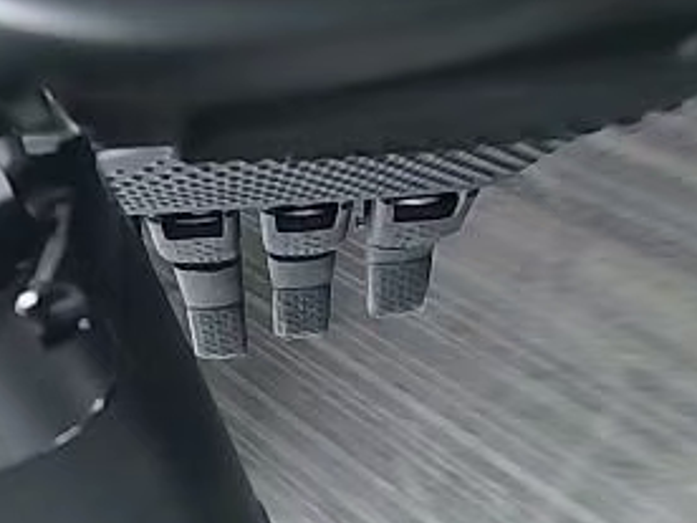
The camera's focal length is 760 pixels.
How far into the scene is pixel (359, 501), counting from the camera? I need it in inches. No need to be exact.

Looks like 32 in.

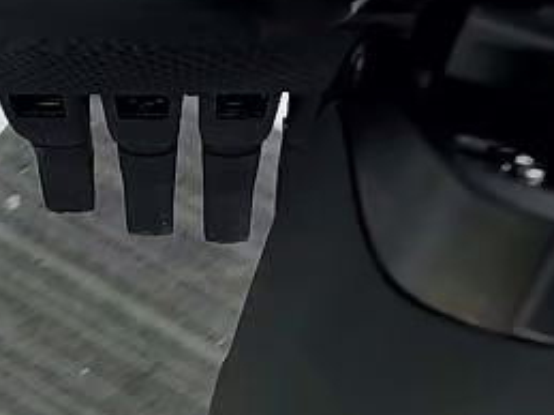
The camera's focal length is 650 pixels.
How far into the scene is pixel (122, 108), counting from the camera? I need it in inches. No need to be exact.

Looks like 5 in.

